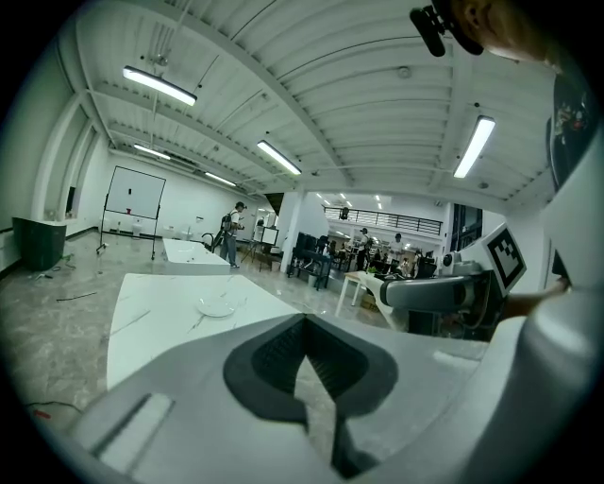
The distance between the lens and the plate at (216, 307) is 50 cm.
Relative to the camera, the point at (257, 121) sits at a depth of 200 cm.
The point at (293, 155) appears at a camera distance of 299 cm.
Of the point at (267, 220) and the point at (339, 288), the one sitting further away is the point at (267, 220).
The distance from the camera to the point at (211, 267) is 160 cm.
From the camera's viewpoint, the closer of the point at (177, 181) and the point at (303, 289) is the point at (303, 289).
